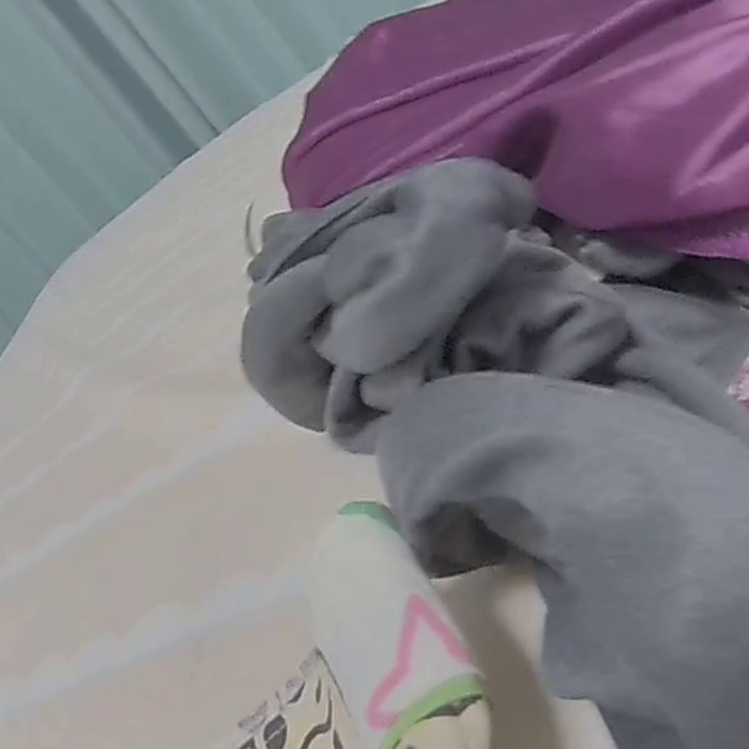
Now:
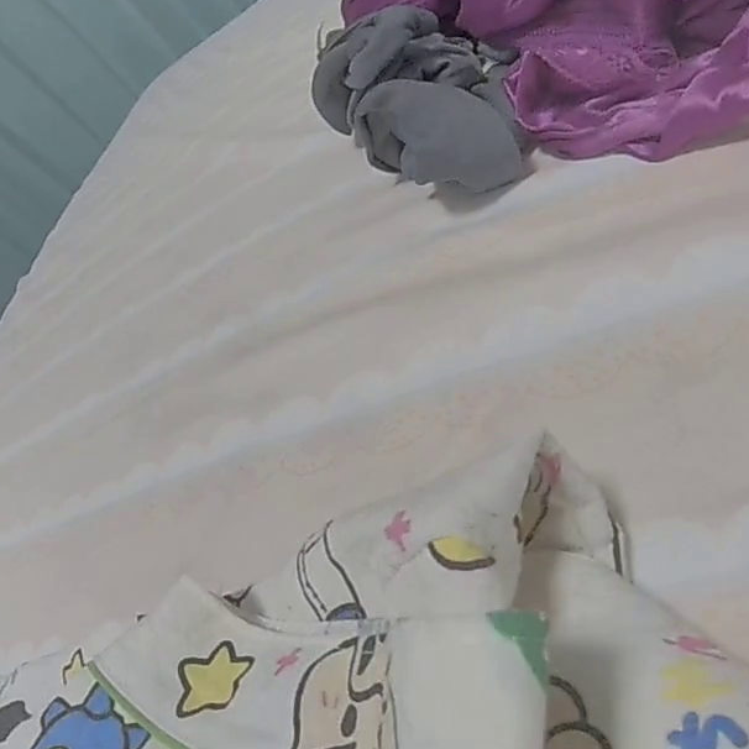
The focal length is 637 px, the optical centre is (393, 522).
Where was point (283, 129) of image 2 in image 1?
[190, 375]
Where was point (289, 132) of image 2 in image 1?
[197, 385]
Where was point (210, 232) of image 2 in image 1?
[84, 581]
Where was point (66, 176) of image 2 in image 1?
out of view
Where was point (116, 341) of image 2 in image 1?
out of view
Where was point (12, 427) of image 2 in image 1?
out of view
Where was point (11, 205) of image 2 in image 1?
out of view
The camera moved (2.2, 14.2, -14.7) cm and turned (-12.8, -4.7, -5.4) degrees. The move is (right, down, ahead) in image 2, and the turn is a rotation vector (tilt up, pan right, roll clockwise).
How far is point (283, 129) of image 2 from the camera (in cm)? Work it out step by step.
Same point in image 1: (190, 375)
Lens distortion: too large to triangulate
Depth ≈ 40.2 cm
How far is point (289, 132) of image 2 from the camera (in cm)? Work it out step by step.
Same point in image 1: (197, 385)
Lens distortion: too large to triangulate
Depth ≈ 38.9 cm
